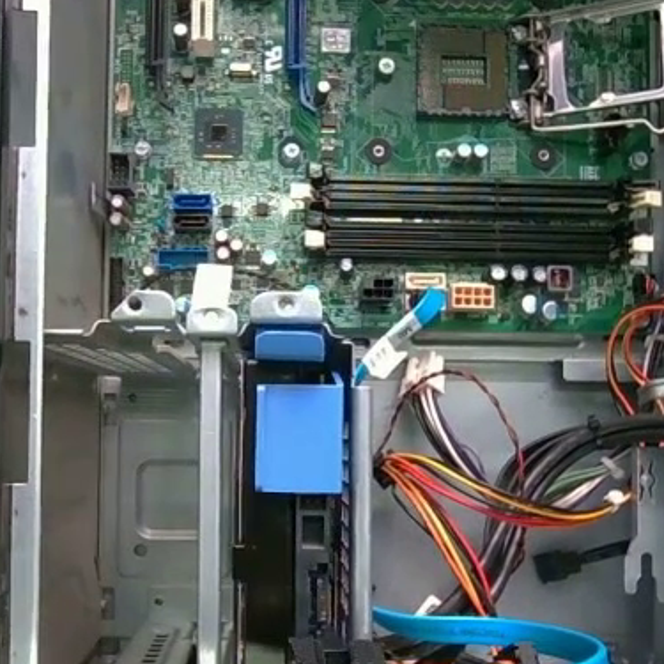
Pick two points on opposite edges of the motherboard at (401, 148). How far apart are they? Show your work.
True size ≈ 24.5 cm
Edges: (108, 144), (650, 152)
Size in the image = sqrt((650 - 108)^2 + (152 - 144)^2) = 542 px
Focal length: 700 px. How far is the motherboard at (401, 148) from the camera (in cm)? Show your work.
Distance = focal length * true size / size in the image = 700 * 24.5 / 542 = 31.6 cm
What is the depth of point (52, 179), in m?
0.24
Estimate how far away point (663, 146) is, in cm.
32.7
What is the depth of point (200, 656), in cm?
17.1
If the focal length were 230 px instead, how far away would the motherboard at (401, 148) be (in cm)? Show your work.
Distance = focal length * true size / size in the image = 230 * 24.5 / 542 = 10.4 cm
